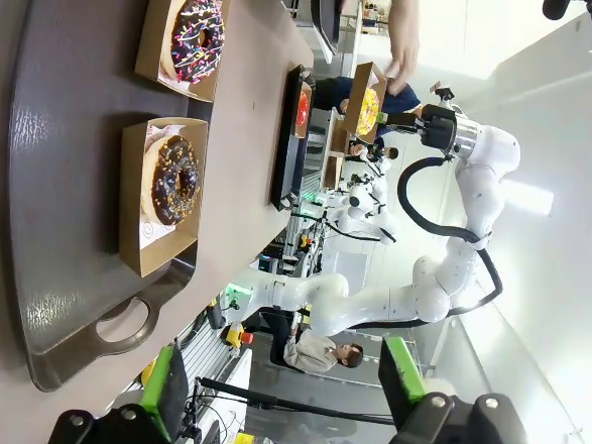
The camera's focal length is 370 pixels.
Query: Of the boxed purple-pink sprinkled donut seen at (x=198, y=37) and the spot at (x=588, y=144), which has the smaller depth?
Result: boxed purple-pink sprinkled donut seen at (x=198, y=37)
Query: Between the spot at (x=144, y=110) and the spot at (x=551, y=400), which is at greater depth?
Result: spot at (x=551, y=400)
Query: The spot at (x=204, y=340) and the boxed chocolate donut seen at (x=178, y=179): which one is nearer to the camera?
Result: boxed chocolate donut seen at (x=178, y=179)
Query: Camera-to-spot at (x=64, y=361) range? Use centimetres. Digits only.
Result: 24.7
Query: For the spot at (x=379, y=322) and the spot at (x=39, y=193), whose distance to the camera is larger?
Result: spot at (x=379, y=322)
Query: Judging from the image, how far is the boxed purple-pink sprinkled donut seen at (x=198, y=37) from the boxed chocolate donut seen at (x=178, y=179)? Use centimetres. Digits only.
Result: 14.7
